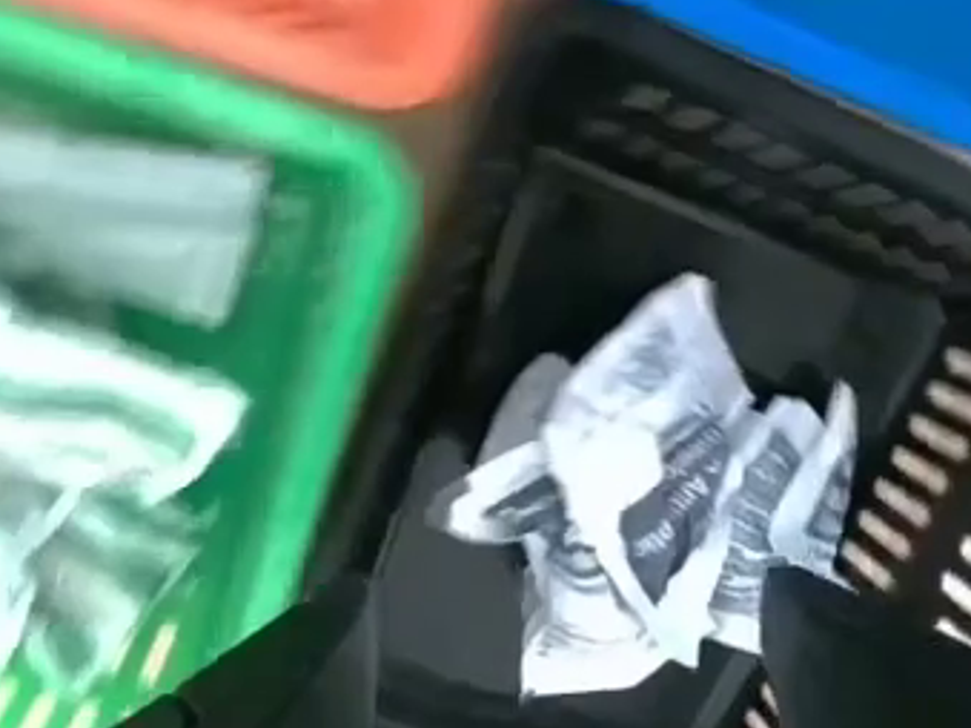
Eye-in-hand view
Query: You're trying to reach the black slotted plastic tray @ (918, 333). Move left or right? Return JSON.
Result: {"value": "right"}
Query: How much approach distance remains between the fingertips and the black slotted plastic tray @ (918, 333)? (in centimetres) Return JSON.
Result: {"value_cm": 6.9}
